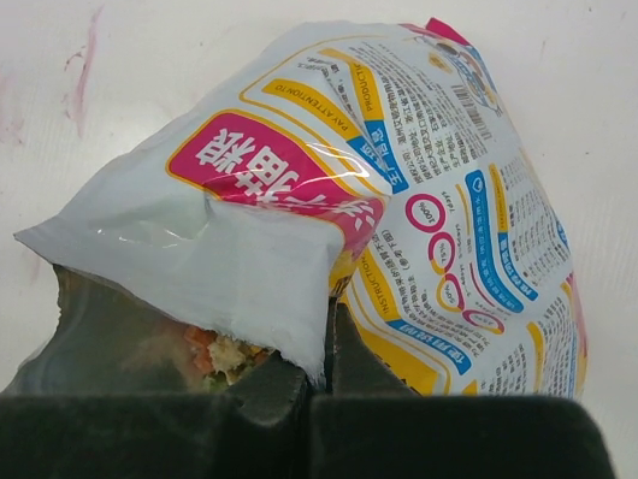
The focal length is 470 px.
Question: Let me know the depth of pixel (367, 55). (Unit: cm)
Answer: 20.2 cm

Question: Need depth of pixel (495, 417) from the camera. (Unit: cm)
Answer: 3.2 cm

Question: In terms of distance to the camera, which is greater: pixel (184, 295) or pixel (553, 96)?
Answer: Pixel (553, 96)

